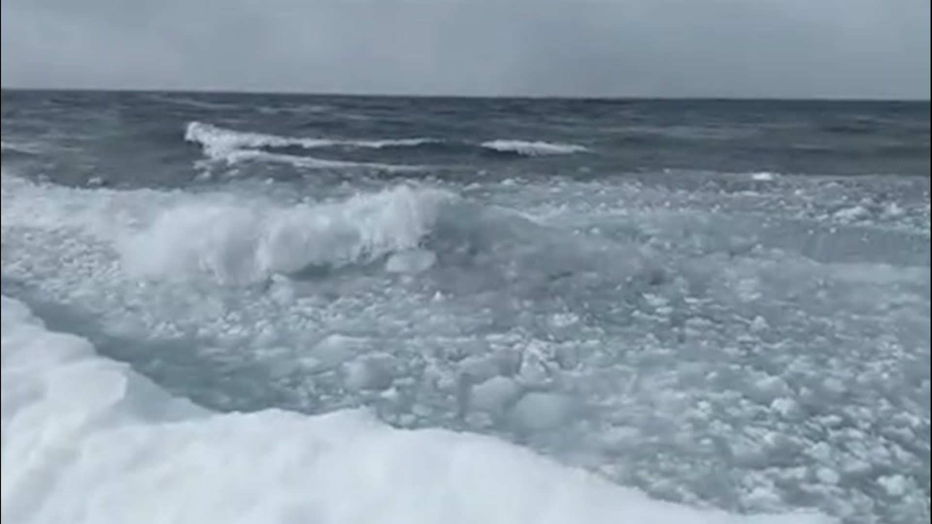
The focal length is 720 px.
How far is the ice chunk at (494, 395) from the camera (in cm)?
562.9
